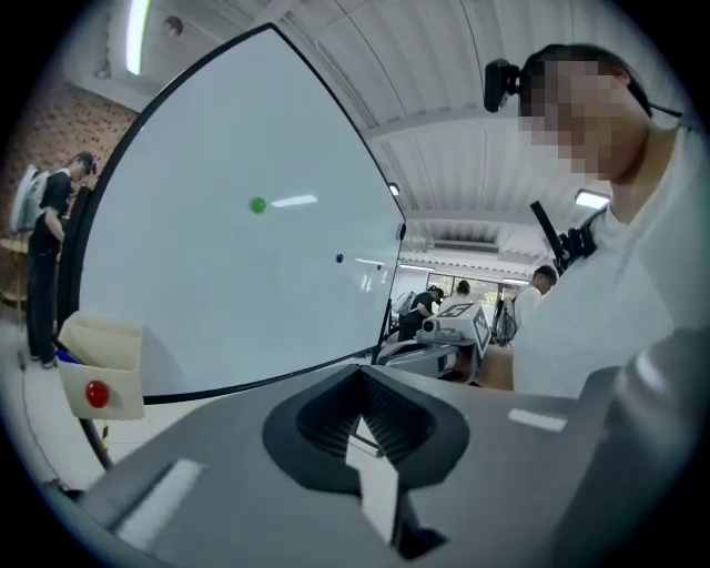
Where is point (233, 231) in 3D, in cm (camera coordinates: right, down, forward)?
(-23.8, -10.2, 27.6)

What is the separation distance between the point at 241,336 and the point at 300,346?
0.607 ft

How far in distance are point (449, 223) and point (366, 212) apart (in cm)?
342.4

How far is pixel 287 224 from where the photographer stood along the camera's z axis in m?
0.379

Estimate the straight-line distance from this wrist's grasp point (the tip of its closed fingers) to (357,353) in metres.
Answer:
0.739

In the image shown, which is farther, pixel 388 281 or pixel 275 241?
pixel 388 281

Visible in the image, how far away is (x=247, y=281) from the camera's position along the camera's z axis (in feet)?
1.037

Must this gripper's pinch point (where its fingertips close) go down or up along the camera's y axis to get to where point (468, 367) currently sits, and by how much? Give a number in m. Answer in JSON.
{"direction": "down", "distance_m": 0.062}

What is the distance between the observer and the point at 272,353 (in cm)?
38.3

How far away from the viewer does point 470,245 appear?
3.453 meters

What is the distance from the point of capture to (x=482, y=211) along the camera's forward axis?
2418 millimetres

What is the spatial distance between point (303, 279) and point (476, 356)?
41.6 centimetres

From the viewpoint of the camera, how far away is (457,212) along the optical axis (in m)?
2.648

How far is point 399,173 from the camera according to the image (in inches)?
91.54

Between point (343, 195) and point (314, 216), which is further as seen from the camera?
point (343, 195)

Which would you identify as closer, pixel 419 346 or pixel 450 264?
pixel 419 346

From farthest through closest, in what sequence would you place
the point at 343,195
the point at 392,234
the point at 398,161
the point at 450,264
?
the point at 450,264 → the point at 398,161 → the point at 392,234 → the point at 343,195

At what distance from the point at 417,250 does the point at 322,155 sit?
392.8 cm

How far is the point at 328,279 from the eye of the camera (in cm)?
53.6

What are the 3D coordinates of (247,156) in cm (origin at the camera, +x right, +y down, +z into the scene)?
(-22.1, -26.0, 25.9)

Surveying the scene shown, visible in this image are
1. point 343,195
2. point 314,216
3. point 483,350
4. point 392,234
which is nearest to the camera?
point 483,350

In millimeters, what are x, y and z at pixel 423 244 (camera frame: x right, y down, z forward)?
(1673, -975, 3953)

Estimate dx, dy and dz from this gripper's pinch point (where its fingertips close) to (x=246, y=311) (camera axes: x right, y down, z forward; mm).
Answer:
(-243, 6, 211)

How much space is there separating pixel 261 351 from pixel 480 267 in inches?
211.27

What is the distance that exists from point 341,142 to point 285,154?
0.872 feet

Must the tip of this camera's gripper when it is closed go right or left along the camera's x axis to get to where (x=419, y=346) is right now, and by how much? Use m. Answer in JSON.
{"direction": "right", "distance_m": 0.088}

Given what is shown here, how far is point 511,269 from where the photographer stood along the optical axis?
376.3cm
